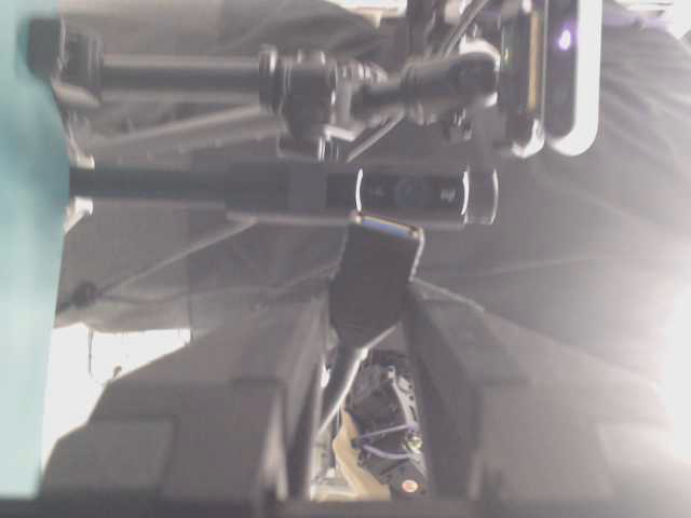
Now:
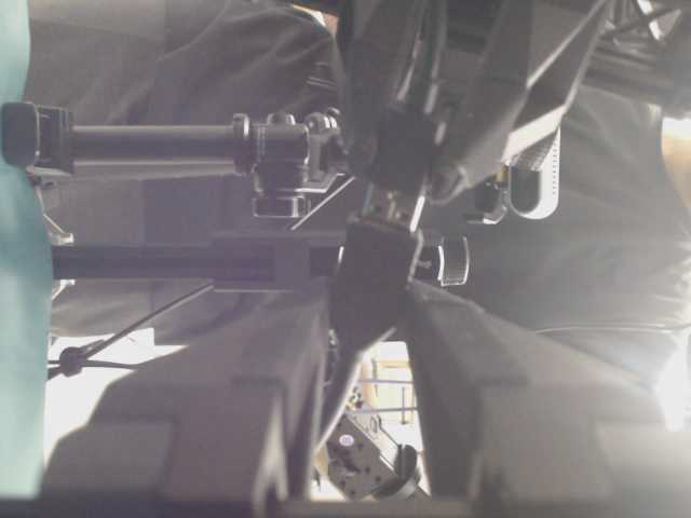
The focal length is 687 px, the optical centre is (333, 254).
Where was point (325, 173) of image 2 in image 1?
[354, 121]
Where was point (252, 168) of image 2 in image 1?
[279, 107]
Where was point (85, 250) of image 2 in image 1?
[104, 173]
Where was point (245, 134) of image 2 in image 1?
[271, 68]
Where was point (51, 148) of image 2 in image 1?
[78, 70]
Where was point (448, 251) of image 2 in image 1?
[473, 183]
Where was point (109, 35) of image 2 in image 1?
[167, 29]
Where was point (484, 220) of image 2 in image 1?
[514, 151]
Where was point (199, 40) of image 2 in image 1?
[253, 35]
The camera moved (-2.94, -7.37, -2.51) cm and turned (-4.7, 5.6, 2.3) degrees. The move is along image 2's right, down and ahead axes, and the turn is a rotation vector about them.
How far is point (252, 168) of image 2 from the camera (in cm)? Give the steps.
In image 1: (279, 107)
Lens distortion: small
With the camera's turn undone = (279, 107) rotated by (4.7, -5.6, -2.3) degrees = (202, 48)
Disparity in y = 48 - 168 = -120 px
Pixels from centre = 48 - 254 = -206 px
Depth = (focal length · move down - pixels from centre · move ahead) / disparity = (687 · (-7.37) - (-206) · (-2.51)) / (-120) = (-5063.19 - 517.06) / (-120) = -5580.25 / (-120) = 46.5 cm
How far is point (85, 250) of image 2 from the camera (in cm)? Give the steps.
In image 1: (104, 173)
Lens distortion: small
With the camera's turn undone = (104, 173) rotated by (4.7, -5.6, -2.3) degrees = (19, 122)
Disparity in y = 122 - 250 = -128 px
Pixels from centre = 122 - 254 = -132 px
Depth = (focal length · move down - pixels from centre · move ahead) / disparity = (687 · (-7.37) - (-132) · (-2.51)) / (-128) = (-5063.19 - 331.32) / (-128) = -5394.51 / (-128) = 42.1 cm
